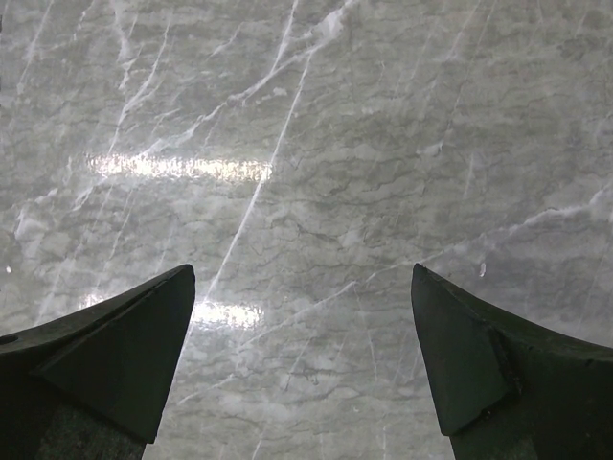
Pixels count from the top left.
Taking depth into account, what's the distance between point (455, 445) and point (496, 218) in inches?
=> 6.7 inches
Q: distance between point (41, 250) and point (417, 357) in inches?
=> 10.6 inches
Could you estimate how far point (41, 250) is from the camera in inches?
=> 10.4 inches
